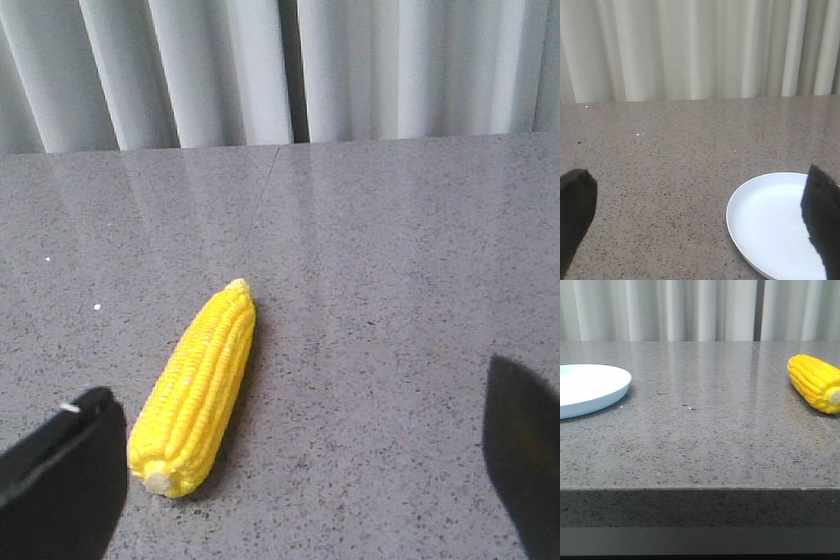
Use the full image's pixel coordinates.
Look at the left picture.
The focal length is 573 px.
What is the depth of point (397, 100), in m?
0.724
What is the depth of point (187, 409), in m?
0.322
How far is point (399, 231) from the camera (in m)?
0.549
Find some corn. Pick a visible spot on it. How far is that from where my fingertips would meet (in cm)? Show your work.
Where the fingertips would meet: pixel (312, 424), depth: about 11.7 cm
Corn: pixel (197, 386), depth: about 33.6 cm
Forward = object depth - fingertip depth = 33.6 - 11.7 = 21.9 cm
Right of the fingertips: about -6.1 cm
Down from the fingertips: about 3.8 cm
Distance = sqrt(forward^2 + right^2 + down^2) = sqrt(21.9^2 + (-6.1)^2 + 3.8^2) = 23.0 cm
